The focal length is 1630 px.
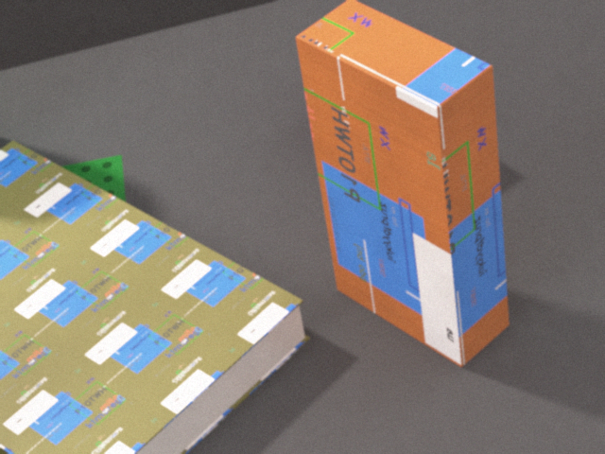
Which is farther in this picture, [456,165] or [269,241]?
[269,241]

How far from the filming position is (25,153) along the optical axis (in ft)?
3.082

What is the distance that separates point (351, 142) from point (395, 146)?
3.3cm

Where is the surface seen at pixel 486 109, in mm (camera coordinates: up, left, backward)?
(53, -82, -730)

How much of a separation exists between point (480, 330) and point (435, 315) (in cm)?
2.6

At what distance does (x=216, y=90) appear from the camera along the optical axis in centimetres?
100.7

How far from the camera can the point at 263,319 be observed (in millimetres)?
819

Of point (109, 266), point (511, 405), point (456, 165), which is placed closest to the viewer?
point (456, 165)

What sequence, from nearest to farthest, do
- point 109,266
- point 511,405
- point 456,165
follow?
point 456,165 → point 511,405 → point 109,266

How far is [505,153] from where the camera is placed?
3.049ft

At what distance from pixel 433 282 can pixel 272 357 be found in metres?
0.097

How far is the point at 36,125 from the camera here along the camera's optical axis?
3.296 feet

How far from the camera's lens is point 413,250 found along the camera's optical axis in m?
0.785

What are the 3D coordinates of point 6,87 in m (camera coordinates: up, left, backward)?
(0.089, 0.188, -1.037)

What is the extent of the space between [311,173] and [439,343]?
0.162 meters

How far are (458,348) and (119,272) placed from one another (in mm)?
184

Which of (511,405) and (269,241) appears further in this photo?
(269,241)

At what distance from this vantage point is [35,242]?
883 mm

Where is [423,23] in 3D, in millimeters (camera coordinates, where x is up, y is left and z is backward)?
(129, -76, -1029)

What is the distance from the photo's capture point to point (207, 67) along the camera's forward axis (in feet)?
3.361

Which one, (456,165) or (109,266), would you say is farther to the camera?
(109,266)

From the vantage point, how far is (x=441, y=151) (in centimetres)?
71.9

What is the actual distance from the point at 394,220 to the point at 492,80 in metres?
0.094
